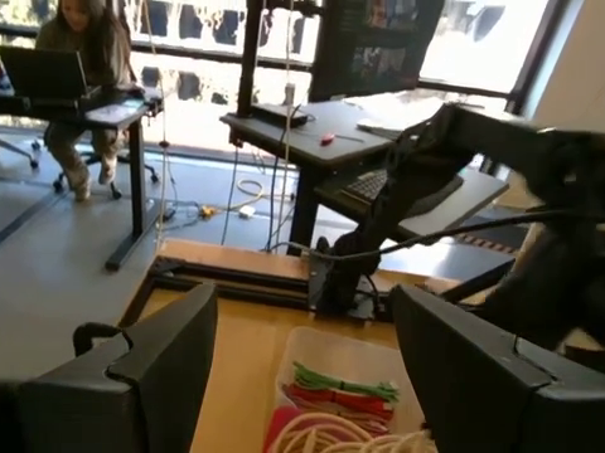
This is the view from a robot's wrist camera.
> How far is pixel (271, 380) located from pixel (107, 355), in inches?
Estimated: 24.1 in.
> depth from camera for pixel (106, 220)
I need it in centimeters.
Approximately 246.2 cm.
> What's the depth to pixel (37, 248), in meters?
It's 2.132 m away.
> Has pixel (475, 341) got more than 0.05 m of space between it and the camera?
yes
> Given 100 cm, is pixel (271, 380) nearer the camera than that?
yes
